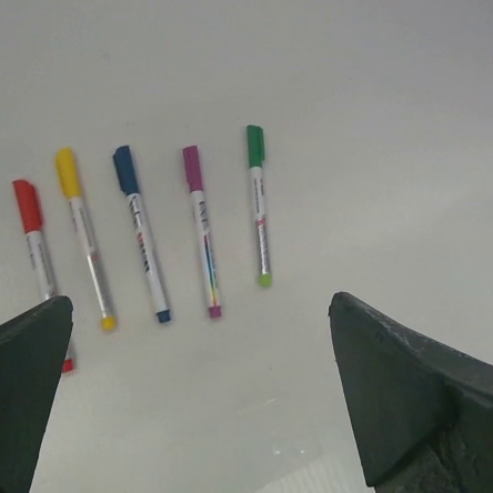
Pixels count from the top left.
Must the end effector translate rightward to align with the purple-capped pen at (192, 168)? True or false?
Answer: false
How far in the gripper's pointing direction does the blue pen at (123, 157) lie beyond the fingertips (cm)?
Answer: It's 19.0 cm.
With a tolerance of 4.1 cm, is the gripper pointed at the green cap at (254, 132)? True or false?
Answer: false
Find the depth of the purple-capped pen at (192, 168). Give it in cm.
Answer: 34.9 cm from the camera.
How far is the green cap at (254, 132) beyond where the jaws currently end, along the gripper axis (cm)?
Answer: I'd say 23.2 cm.
